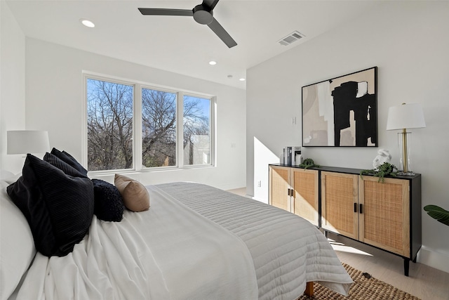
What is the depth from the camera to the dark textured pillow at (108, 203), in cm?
122.3
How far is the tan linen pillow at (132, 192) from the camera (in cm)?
142.7
